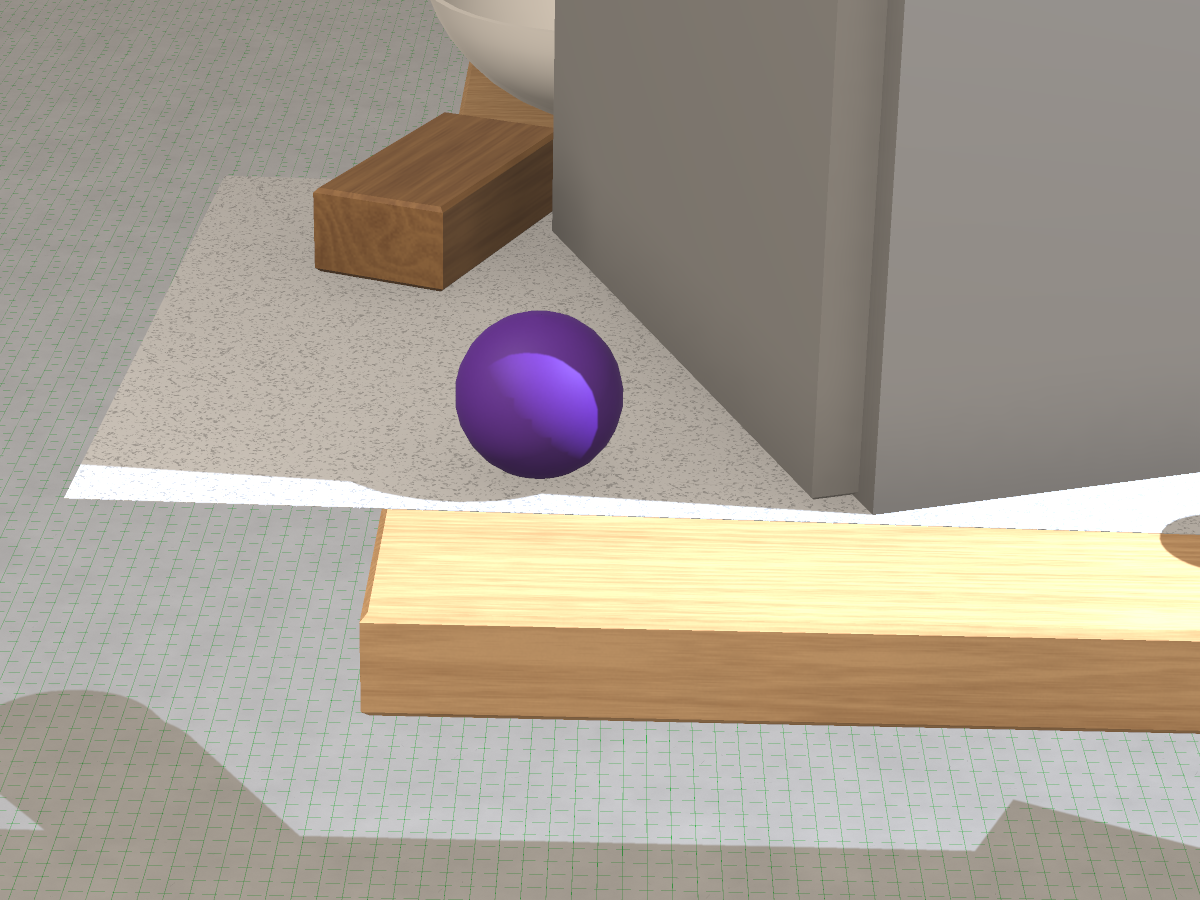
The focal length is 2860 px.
Tell me the distance from the viewpoint to the surface at column 445, row 185.
Approximately 37.3 in.
In terms of depth, which comes first from the camera: the ball at column 539, row 394 or the block at column 435, row 201?
The ball.
Estimate depth: the surface at column 541, row 102.
Approximately 43.4 in.
I need to know if the surface at column 1193, row 328 is closer than 60 in to the camera.
Yes.
Seen from the camera, which is farther off, the surface at column 672, row 317 or the surface at column 1062, row 32?
The surface at column 672, row 317.
i need the depth for the surface at column 612, row 453
Approximately 32.3 in.
Find the distance between the surface at column 841, row 421 and the camera.
Approximately 30.8 in.
